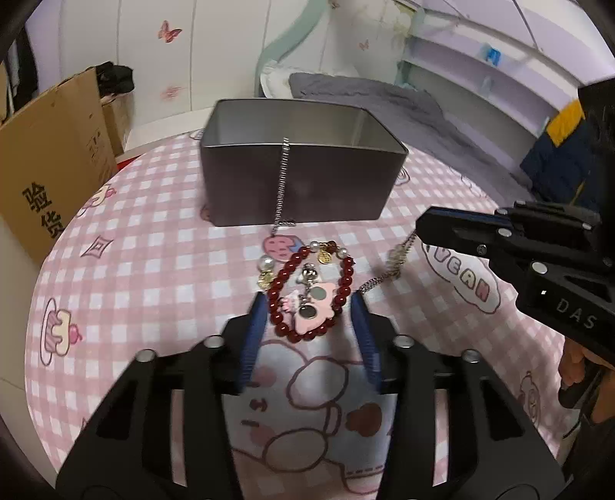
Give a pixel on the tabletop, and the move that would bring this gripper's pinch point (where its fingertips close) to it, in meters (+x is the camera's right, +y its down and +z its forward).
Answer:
(153, 269), offset (-0.105, -0.012, 0.004)

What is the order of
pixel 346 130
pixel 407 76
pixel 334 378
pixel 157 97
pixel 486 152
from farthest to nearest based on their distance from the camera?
pixel 407 76 → pixel 486 152 → pixel 157 97 → pixel 346 130 → pixel 334 378

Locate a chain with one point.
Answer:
[392, 267]

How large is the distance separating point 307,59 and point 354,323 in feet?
4.962

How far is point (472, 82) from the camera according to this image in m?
1.011

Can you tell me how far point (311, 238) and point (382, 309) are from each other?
72 mm

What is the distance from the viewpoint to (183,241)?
0.154 metres

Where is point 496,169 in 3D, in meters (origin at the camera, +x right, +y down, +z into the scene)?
(0.898, -0.324, 0.851)

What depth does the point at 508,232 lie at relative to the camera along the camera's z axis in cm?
7.8

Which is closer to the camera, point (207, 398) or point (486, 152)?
point (207, 398)

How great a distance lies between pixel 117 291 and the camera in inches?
4.62

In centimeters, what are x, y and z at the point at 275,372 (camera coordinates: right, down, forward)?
(-1.8, 7.1, 11.0)

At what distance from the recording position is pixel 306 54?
43.71 inches

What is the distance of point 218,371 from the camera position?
0.063 m

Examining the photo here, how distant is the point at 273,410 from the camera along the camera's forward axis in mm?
95

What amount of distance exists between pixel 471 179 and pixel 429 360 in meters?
0.913

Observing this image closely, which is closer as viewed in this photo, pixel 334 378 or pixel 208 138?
pixel 334 378

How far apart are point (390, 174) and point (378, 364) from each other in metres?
0.133

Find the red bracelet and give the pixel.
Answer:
(309, 292)

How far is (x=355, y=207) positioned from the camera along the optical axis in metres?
0.183
